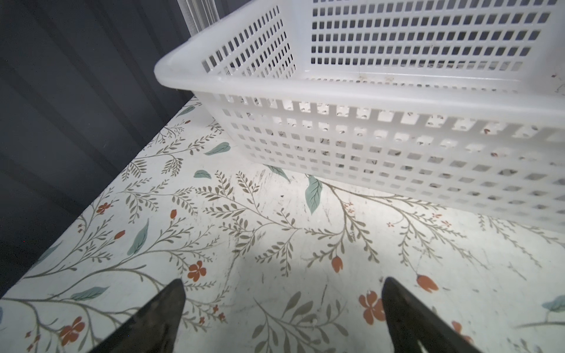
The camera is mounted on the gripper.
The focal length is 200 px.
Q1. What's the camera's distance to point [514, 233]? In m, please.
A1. roughly 0.141 m

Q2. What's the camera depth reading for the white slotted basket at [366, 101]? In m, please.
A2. roughly 0.086 m

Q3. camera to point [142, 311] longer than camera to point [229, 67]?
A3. no

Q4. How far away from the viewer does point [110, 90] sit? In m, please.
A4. roughly 0.257 m

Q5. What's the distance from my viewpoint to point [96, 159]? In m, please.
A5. roughly 0.251 m

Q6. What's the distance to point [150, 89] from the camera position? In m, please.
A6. roughly 0.308 m

